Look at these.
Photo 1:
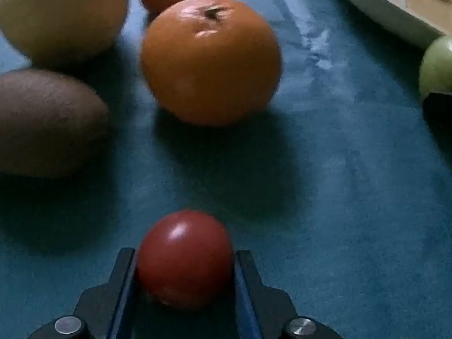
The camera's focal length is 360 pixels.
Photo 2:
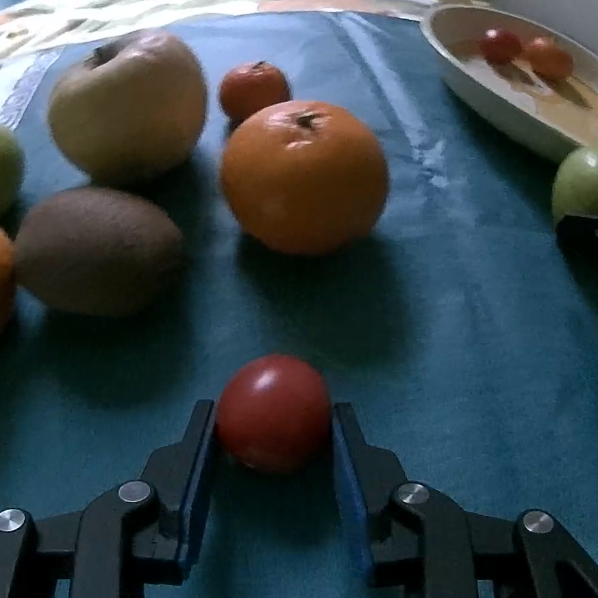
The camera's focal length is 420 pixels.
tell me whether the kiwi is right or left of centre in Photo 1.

Left

